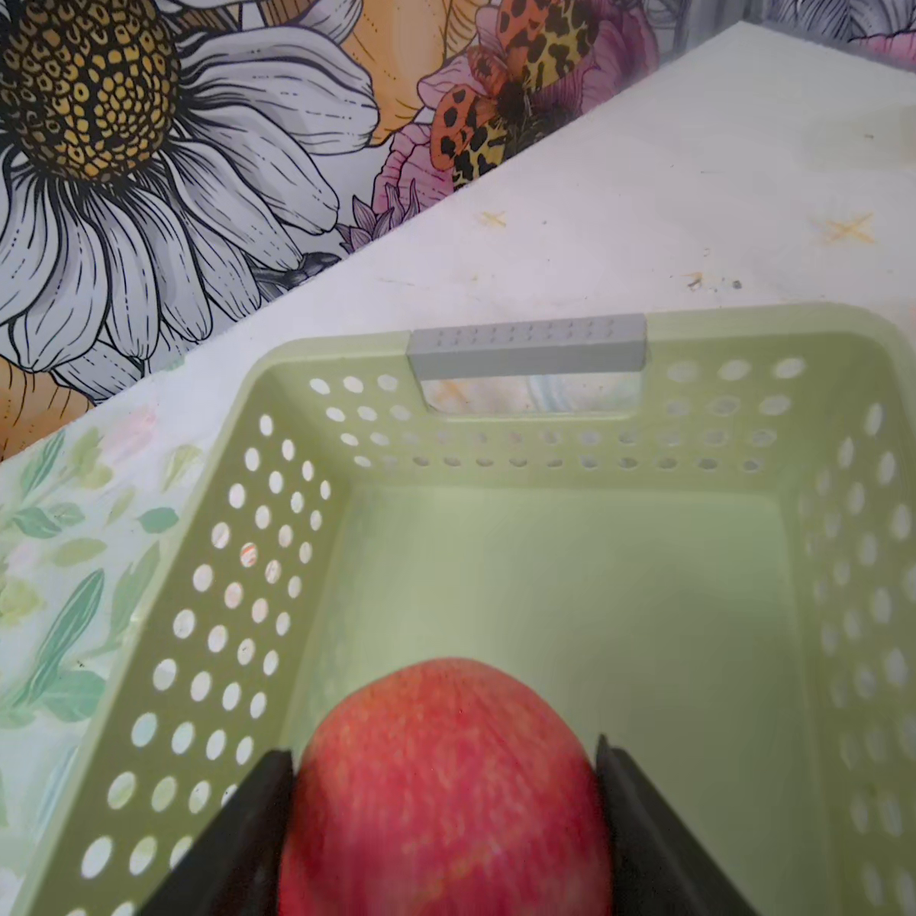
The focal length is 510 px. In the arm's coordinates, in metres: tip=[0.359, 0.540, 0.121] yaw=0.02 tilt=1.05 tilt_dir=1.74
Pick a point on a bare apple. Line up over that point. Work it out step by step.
Bare apple: at (445, 792)
Spot straight below the gripper: (449, 771)
Gap right in the picture ≈ 0.005 m
Gap up in the picture ≈ -0.005 m
Picture right, in the arm's axes = (cos(yaw), sin(yaw)) = (cos(0.02), sin(0.02)) = (1.000, 0.020)
Picture up, in the arm's axes = (-sin(yaw), cos(yaw)) = (-0.020, 1.000)
Move = gap right × picture right + gap up × picture up = 0.005 × (1.000, 0.020) + (-0.005) × (-0.020, 1.000) = (0.005, -0.005) m
New position = tip + move = (0.359, 0.540) + (0.005, -0.005) = (0.364, 0.535) m
Length of the move = √(0.005² + (-0.005)²) = 0.007 m
Lined up before moving (within 0.02 m)? 0.007 < 0.02, so yes
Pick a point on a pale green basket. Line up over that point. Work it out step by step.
Pale green basket: at (235, 604)
Spot straight below the gripper: (449, 771)
Gap right in the picture ≈ -0.097 m
Gap up in the picture ≈ 0.057 m
Picture right, in the arm's axes = (cos(yaw), sin(yaw)) = (cos(0.02), sin(0.02)) = (1.000, 0.020)
Picture up, in the arm's axes = (-sin(yaw), cos(yaw)) = (-0.020, 1.000)
Move = gap right × picture right + gap up × picture up = -0.097 × (1.000, 0.020) + 0.057 × (-0.020, 1.000) = (-0.098, 0.055) m
New position = tip + move = (0.359, 0.540) + (-0.098, 0.055) = (0.261, 0.595) m
Length of the move = √((-0.098)² + 0.055²) = 0.112 m
Lined up before moving (within 0.02 m)? 0.112 ≥ 0.02, so no
